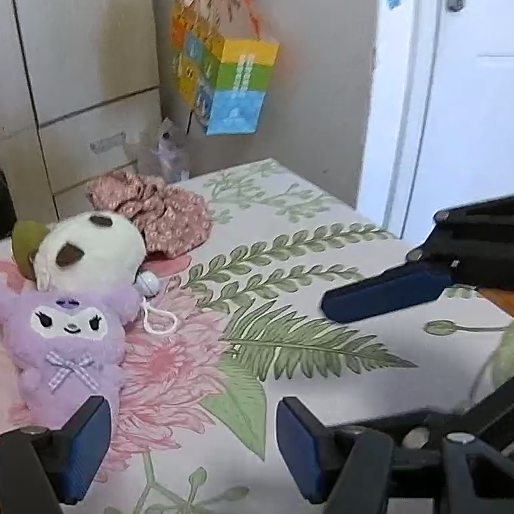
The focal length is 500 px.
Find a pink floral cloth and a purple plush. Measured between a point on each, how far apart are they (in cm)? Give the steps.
Pink floral cloth: at (150, 208), depth ≈ 40.0 cm
Purple plush: at (64, 347), depth ≈ 28.3 cm
Offset across the image ≈ 10.9 cm
Depth offset = 40.0 − 28.3 = 11.7 cm
Distance = √(offset across the image² + depth offset²) = √(10.9² + 11.7²) = 16.0 cm
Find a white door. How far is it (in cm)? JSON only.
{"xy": [501, 56], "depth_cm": 76.9}
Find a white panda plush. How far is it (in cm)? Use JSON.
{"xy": [94, 248], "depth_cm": 33.0}
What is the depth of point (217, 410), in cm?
29.6
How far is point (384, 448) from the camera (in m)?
0.095
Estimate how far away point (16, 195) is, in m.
1.127
